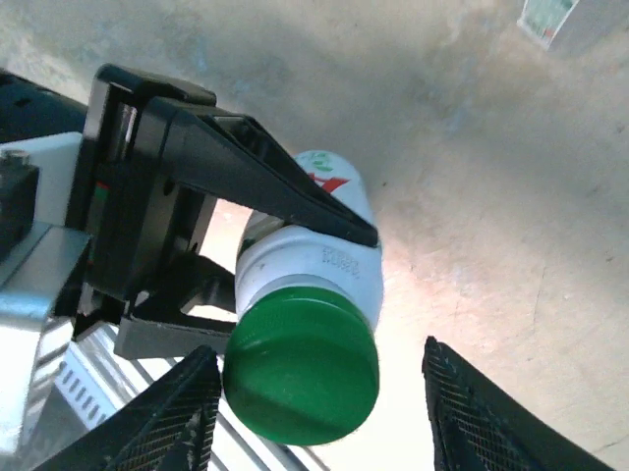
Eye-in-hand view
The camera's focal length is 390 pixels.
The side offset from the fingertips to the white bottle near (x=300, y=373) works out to 0.5 cm to the left.
